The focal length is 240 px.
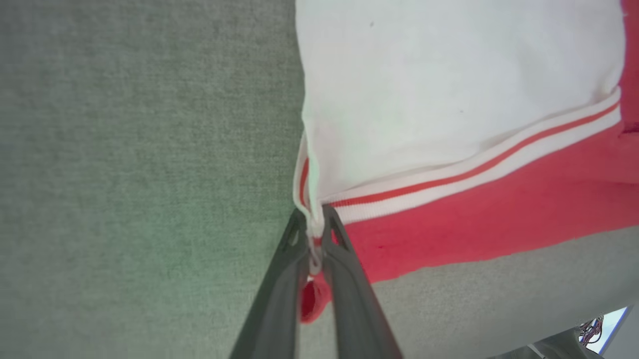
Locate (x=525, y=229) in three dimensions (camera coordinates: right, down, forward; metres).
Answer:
(0.122, 0.023, 0.141)

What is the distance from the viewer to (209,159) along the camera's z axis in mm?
91

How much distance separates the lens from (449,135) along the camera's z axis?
0.11 m

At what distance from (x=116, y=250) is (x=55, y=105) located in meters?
0.06

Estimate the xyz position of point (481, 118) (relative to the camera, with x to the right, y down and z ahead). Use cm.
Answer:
(7.2, -3.2, 10.8)

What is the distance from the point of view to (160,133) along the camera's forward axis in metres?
0.08

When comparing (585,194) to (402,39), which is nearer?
(402,39)

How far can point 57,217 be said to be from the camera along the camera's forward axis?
0.08 meters

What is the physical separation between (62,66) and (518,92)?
0.17 meters

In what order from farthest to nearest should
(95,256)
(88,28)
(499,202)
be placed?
(499,202), (95,256), (88,28)

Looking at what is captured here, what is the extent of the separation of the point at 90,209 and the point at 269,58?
85 mm

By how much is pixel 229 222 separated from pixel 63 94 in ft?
0.23

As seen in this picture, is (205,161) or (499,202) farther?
(499,202)

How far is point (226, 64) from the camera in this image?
8.3 cm

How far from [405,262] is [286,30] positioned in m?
0.12

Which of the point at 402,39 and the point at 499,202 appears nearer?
the point at 402,39

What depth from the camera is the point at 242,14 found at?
7.9 centimetres

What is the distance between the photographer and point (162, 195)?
0.299 ft

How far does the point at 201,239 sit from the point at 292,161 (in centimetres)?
5.0

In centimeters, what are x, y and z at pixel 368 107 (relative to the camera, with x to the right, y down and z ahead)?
(1.9, -3.3, 9.6)

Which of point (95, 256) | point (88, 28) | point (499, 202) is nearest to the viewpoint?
point (88, 28)

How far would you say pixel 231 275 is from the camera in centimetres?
11.1

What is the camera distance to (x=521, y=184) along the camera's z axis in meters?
0.13
